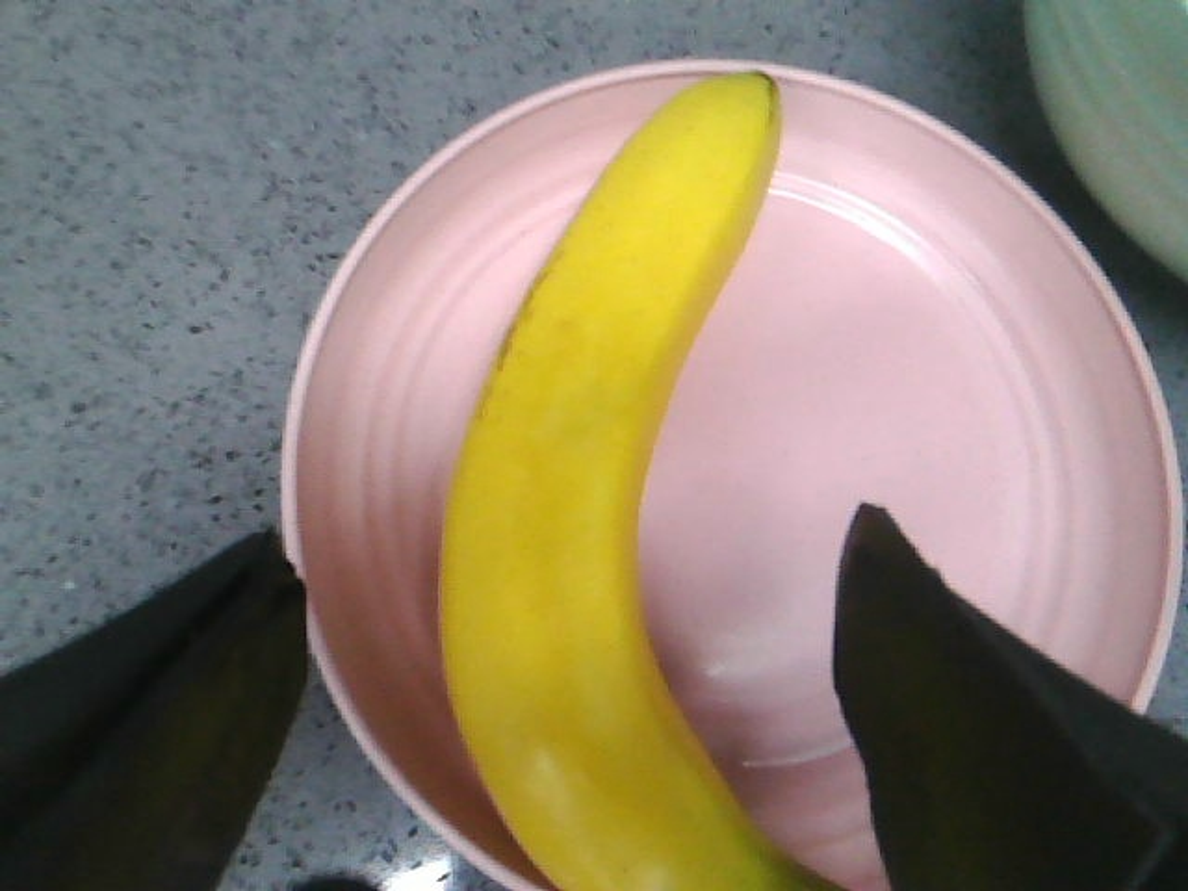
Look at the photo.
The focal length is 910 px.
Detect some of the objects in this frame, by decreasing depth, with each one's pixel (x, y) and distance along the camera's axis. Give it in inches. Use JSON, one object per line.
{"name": "pink plate", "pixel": [904, 325], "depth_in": 9.0}
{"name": "light green bowl", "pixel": [1110, 77], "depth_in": 7.3}
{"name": "yellow banana", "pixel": [561, 702], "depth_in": 6.3}

